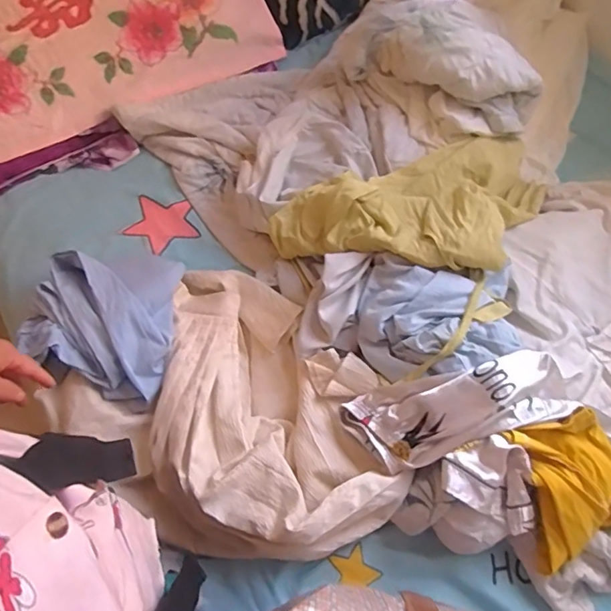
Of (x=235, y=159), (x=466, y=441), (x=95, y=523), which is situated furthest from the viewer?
(x=235, y=159)

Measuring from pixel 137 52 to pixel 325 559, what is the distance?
3.189 ft

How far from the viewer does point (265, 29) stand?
1092 mm

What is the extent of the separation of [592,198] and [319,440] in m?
0.65

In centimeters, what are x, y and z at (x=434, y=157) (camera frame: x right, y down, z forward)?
(22.2, -25.5, 89.5)

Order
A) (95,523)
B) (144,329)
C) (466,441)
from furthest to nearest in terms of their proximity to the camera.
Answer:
(144,329) > (466,441) > (95,523)

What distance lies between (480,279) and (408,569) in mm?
424

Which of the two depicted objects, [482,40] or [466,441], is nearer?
[466,441]

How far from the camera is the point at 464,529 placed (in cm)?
66.5

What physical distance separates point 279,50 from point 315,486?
89.0 cm

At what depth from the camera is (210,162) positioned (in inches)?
39.77

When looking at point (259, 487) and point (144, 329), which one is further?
point (144, 329)

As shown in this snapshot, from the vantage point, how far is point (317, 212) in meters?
0.83

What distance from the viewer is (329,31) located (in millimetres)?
1130

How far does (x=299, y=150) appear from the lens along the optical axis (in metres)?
0.97

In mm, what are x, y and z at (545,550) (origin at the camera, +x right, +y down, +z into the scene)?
(308, 314, 665)

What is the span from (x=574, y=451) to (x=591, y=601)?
20.5 cm

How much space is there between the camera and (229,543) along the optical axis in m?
0.69

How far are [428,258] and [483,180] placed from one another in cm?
21.0

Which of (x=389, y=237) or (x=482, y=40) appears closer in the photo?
(x=389, y=237)

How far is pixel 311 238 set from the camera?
2.725ft

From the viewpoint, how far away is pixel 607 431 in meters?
0.72

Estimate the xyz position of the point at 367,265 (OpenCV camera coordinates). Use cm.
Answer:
(9.6, -6.3, 80.8)
